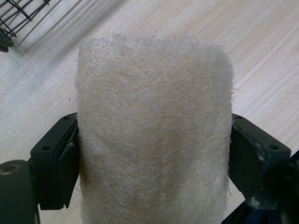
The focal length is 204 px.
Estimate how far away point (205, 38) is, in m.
0.142
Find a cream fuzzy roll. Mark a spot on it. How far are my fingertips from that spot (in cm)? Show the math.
Where the fingertips would meet: at (148, 125), depth ~ 11.4 cm
Cream fuzzy roll: at (155, 130), depth ~ 6.8 cm
Forward = object depth - fingertip depth = 6.8 - 11.4 = -4.6 cm
Right of the fingertips ~ -0.1 cm
Down from the fingertips ~ -0.1 cm
Total distance = sqrt(forward**2 + right**2 + down**2) = sqrt((-4.6)**2 + (-0.1)**2 + (-0.1)**2) = 4.6 cm
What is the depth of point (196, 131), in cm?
7.2
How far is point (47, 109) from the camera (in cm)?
13.3
